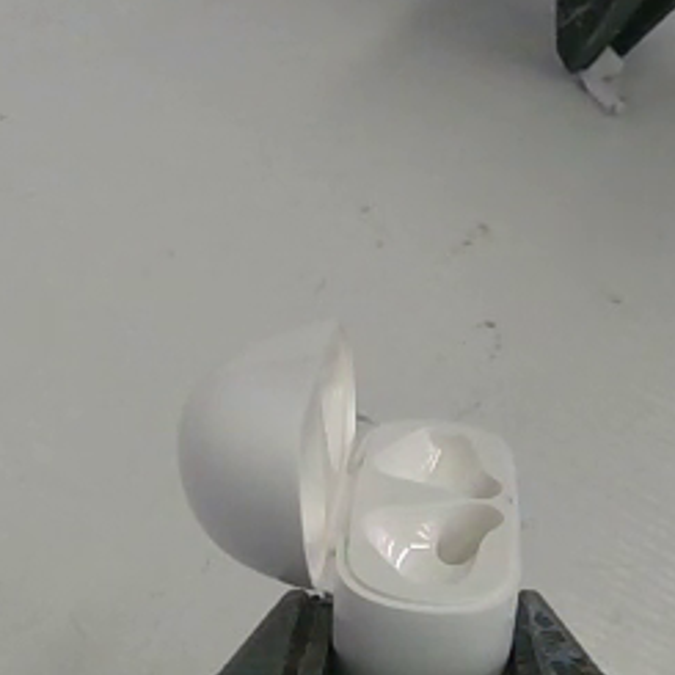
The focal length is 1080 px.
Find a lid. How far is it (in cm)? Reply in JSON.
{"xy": [265, 442], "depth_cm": 11.4}
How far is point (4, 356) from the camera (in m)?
0.314
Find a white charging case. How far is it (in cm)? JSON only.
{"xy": [395, 519], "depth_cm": 12.4}
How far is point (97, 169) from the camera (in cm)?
36.1
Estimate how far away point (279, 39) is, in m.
0.407
